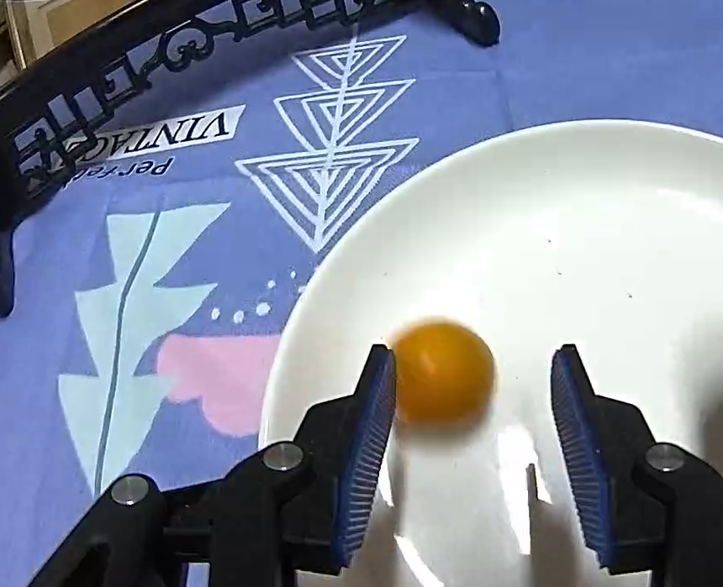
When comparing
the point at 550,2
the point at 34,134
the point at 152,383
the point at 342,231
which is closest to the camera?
the point at 152,383

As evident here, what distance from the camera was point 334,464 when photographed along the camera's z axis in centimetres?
8.5

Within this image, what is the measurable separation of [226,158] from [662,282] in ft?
0.81

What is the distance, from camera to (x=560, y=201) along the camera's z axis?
0.668 feet

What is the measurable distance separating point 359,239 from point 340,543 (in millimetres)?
133

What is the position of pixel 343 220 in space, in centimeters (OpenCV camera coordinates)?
(-0.9, -3.5, 24.8)

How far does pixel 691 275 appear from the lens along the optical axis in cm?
17.9

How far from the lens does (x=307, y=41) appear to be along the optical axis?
1.135ft

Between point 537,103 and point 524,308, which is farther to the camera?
point 537,103

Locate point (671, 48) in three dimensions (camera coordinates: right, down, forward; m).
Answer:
(0.200, -0.161, 0.268)

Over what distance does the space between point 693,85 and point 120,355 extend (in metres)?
0.35

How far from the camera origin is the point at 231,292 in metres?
0.24

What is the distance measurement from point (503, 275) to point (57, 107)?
29.9 cm

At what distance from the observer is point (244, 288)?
0.24 metres

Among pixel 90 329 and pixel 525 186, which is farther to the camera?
pixel 90 329

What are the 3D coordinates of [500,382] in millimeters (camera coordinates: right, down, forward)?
(49, 33, 179)

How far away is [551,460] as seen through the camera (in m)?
0.16

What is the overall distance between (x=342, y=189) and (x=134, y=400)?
146 millimetres

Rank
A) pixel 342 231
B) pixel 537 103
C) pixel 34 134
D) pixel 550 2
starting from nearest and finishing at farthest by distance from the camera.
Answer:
pixel 342 231
pixel 537 103
pixel 34 134
pixel 550 2

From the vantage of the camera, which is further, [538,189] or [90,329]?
[90,329]

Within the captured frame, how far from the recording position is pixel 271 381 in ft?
0.55

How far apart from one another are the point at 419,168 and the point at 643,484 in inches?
8.26

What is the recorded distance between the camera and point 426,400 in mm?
156
